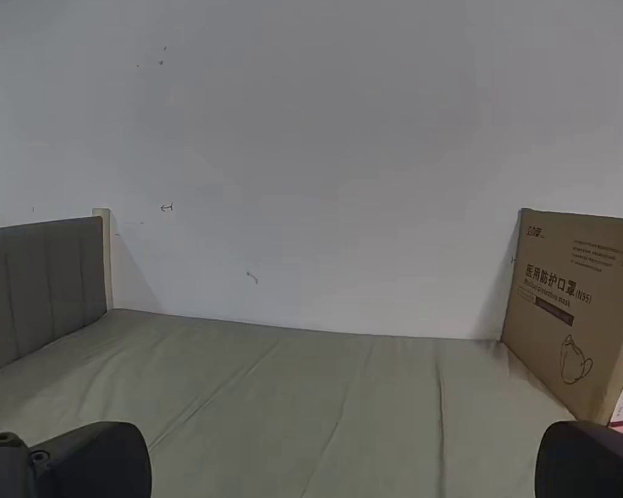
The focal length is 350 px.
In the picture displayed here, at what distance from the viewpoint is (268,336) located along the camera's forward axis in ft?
3.513

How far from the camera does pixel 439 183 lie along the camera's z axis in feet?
3.541

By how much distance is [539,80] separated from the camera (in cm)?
97.0

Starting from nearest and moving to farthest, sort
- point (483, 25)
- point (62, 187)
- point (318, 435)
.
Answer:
point (318, 435), point (483, 25), point (62, 187)

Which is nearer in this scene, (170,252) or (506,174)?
(506,174)

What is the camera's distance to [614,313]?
1.849 feet

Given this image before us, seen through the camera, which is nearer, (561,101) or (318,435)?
(318,435)

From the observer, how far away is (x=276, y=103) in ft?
3.577

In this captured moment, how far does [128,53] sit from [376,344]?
1.417m

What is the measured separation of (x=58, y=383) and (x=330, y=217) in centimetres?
91.9

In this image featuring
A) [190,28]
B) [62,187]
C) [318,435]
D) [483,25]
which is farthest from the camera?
[62,187]

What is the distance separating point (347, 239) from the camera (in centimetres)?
113.2

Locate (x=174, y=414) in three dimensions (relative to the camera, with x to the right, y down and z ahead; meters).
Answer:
(-0.282, 0.329, 0.617)

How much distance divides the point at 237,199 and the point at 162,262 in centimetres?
36.6

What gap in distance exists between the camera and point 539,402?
68.6 centimetres

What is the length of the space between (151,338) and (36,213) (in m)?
0.890

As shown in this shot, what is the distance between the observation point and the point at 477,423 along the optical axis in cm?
62.1

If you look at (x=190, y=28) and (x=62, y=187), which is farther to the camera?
(x=62, y=187)

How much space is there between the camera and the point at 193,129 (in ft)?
3.698

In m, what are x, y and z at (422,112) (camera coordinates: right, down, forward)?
(0.356, -0.455, 1.049)

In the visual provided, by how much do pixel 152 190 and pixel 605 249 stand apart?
4.571ft

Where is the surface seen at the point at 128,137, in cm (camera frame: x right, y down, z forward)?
(-68.7, -41.7, 115.3)

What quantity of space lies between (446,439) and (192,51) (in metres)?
1.389
